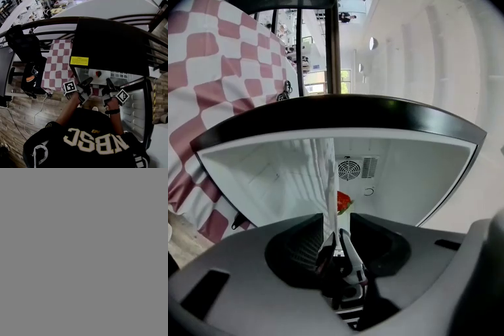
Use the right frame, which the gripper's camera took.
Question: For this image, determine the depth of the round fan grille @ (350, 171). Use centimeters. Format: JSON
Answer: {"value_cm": 32.5}

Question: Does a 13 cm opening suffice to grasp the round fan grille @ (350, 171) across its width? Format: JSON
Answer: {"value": true}

